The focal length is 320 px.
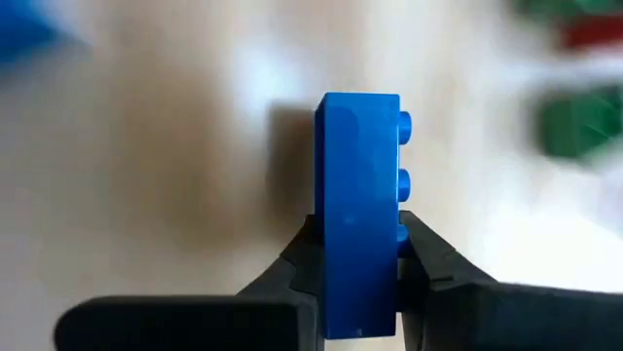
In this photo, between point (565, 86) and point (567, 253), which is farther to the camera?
point (567, 253)

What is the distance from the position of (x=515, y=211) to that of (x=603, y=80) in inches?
3.40

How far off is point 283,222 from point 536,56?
0.462 ft

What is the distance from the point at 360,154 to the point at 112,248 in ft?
0.273

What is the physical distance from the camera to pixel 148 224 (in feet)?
0.332

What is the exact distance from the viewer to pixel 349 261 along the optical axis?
0.253ft

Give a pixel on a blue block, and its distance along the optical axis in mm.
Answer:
[359, 211], 77 mm

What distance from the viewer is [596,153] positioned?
0.455 feet

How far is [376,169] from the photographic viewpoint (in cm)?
7.7

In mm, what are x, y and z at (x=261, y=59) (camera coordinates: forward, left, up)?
(105, 19, 39)

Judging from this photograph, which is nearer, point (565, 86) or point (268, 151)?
point (268, 151)

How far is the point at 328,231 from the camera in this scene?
0.251 feet

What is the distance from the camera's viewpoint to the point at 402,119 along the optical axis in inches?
3.11

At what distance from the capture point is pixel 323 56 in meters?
0.112

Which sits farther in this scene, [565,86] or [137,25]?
[565,86]

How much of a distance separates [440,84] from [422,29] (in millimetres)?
23

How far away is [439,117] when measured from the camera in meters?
0.134

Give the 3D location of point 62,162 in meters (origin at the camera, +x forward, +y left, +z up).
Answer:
(0.090, 0.074, 0.004)
